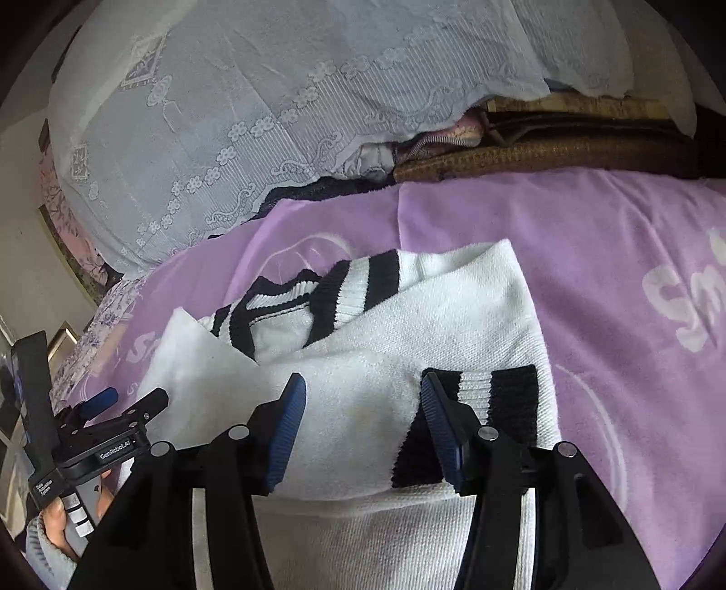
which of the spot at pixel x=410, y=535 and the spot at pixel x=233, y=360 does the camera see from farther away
The spot at pixel x=233, y=360.
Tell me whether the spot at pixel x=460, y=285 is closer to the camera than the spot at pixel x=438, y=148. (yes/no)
Yes.
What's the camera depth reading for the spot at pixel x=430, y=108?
34.0 cm.
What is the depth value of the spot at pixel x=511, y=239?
18.9 cm.
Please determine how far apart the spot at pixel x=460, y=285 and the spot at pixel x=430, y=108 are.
33.6 cm.
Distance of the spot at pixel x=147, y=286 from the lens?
56.3 cm.
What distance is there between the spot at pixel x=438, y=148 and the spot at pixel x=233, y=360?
44.5 cm.
